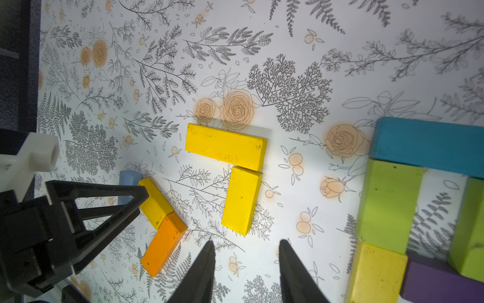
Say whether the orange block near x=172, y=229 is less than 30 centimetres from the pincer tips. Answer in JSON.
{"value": true}
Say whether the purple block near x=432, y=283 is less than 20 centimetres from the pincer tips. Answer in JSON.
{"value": true}
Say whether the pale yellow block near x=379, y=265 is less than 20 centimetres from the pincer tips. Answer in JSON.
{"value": true}
